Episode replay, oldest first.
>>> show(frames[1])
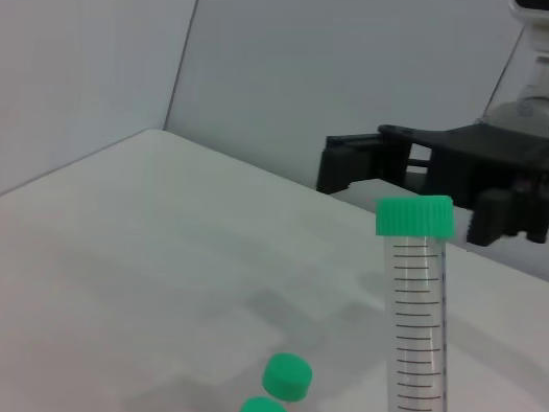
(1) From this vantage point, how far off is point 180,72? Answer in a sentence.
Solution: The camera is separated from point 180,72 by 847 mm.
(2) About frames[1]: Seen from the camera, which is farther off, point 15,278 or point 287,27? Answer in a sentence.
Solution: Of the two, point 15,278 and point 287,27, the farther is point 287,27.
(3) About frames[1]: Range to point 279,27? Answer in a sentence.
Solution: The estimated depth of point 279,27 from the camera is 801 mm.
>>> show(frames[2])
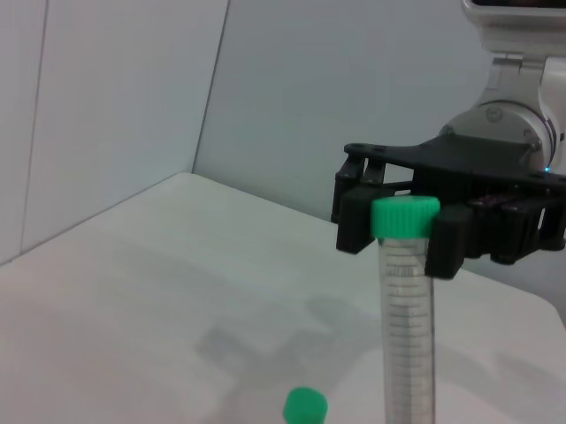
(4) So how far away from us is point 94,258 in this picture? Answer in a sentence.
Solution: Relative to the camera, point 94,258 sits at a depth of 542 mm.
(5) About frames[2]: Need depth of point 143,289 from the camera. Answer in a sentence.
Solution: Looking through the camera, point 143,289 is about 519 mm away.
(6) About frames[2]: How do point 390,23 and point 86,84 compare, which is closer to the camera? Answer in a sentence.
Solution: Out of point 390,23 and point 86,84, closest to the camera is point 86,84.
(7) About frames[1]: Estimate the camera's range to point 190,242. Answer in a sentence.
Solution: Point 190,242 is at a depth of 602 mm.
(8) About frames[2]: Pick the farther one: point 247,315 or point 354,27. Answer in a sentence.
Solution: In terms of distance to the camera, between point 247,315 and point 354,27 the larger belongs to point 354,27.
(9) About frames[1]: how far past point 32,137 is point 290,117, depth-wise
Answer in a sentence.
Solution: Point 290,117 sits deeper in the scene than point 32,137, by 257 mm.
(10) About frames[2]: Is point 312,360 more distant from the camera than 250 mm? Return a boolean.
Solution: True
